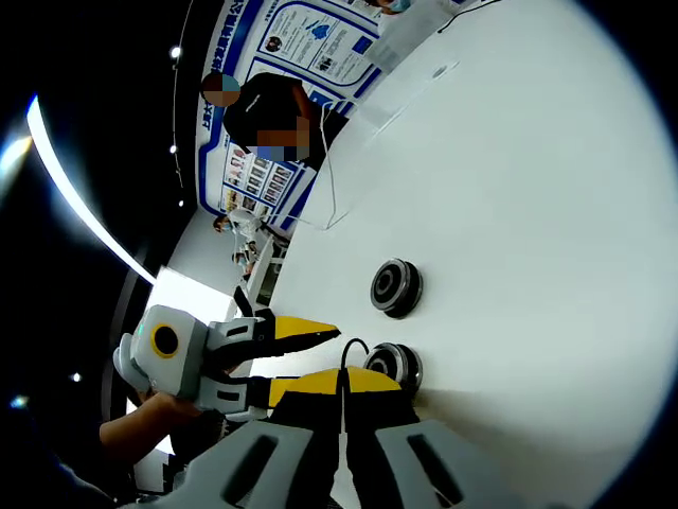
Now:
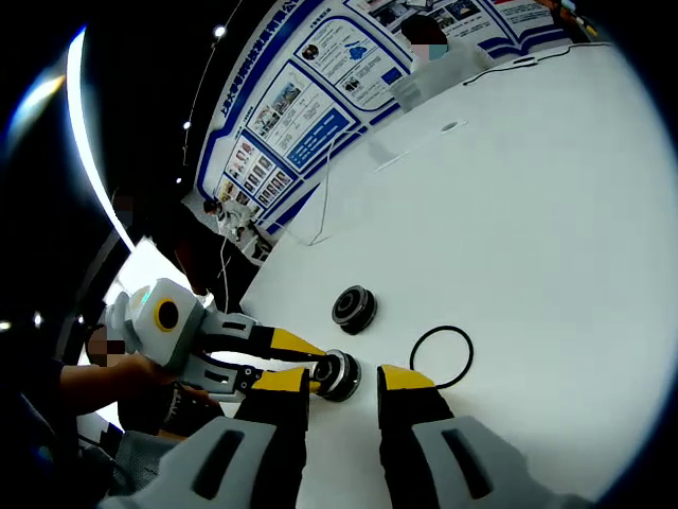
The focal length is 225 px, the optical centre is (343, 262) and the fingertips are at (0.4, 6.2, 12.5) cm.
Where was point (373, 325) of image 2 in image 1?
[423, 302]
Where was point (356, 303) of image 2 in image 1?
[398, 281]
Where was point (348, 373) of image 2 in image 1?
[407, 371]
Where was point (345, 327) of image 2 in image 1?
[391, 311]
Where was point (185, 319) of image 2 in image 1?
[188, 340]
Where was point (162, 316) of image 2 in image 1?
[160, 344]
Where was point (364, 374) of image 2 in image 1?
[426, 366]
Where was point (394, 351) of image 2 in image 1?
[454, 332]
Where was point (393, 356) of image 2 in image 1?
[458, 338]
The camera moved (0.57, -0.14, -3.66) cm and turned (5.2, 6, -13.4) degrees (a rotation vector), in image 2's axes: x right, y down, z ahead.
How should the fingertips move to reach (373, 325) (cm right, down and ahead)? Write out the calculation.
Match in image 1: (423, 302)
Lens distortion: too large to triangulate
Depth by eye ≈ 18.9 cm
Right of the camera = (x − centre x) × depth ÷ focal length = (373 − 343) × 18.9 ÷ 225 = 2.5 cm
Down from the camera = (y − centre y) × depth ÷ focal length = (325 − 262) × 18.9 ÷ 225 = 5.3 cm
From the fingertips = (right, down, depth) − fingertips = (2.5, 5.3, 18.9) − (0.4, 6.2, 12.5) = (2.1, -0.9, 6.4) cm
Between the fingers? no
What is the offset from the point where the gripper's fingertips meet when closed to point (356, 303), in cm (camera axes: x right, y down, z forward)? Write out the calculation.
Match in image 1: (398, 281)
Lens distortion: too large to triangulate
Depth by eye ≈ 19.4 cm
Right of the camera = (x − centre x) × depth ÷ focal length = (356 − 343) × 19.4 ÷ 225 = 1.1 cm
Down from the camera = (y − centre y) × depth ÷ focal length = (303 − 262) × 19.4 ÷ 225 = 3.5 cm
From the fingertips = (right, down, depth) − fingertips = (1.1, 3.5, 19.4) − (0.4, 6.2, 12.5) = (0.7, -2.7, 6.9) cm
Between the fingers? no
